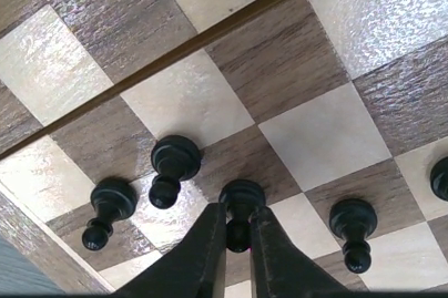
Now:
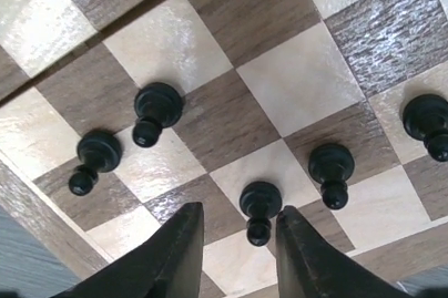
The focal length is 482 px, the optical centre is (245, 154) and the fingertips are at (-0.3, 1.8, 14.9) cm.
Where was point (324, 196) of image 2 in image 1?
[347, 256]
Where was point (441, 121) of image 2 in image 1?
out of view
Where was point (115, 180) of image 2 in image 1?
[130, 226]
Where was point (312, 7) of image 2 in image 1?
[340, 67]
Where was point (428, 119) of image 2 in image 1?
out of view
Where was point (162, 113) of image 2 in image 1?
[180, 169]
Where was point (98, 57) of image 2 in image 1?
[114, 108]
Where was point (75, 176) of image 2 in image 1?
[89, 230]
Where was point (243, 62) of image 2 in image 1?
[265, 118]
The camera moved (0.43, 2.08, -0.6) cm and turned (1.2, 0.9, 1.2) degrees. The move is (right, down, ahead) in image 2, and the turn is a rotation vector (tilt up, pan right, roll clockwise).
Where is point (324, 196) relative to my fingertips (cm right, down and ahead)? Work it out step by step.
Match in image 1: (347, 256)
Lens distortion: small
Without the rotation = (347, 256) rotated by (-1.2, -0.9, -1.2) degrees = (342, 264)
Disparity in y = 264 − 196 = 68 px
Pixels from centre = 264 − 154 = 110 px
Depth = (focal length × move down − pixels from centre × move ahead) / disparity = (482 × 2.08 − 110 × (-0.6)) / 68 = (1002.56 − (-66)) / 68 = 1068.56 / 68 = 15.7 cm
Right of the camera = (x − centre x) × depth / focal length = (324 − 245) × 15.7 / 482 = 2.6 cm
Down from the camera = (y − centre y) × depth / focal length = (196 − 154) × 15.7 / 482 = 1.4 cm
From the fingertips = (right, down, depth) − fingertips = (2.6, 1.4, 15.7) − (-0.3, 1.8, 14.9) = (2.9, -0.4, 0.8) cm
Between the fingers? maybe
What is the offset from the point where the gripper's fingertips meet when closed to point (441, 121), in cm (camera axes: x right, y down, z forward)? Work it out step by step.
Match in image 1: out of view, so can't triangulate
Depth ≈ 14.5 cm
Right of the camera = (x − centre x) × depth / focal length = (441 − 245) × 14.5 / 482 = 5.9 cm
Down from the camera = (y − centre y) × depth / focal length = (121 − 154) × 14.5 / 482 = -1.0 cm
From the fingertips = (right, down, depth) − fingertips = (5.9, -1.0, 14.5) − (-0.3, 1.8, 14.9) = (6.2, -2.8, -0.4) cm
Between the fingers? no
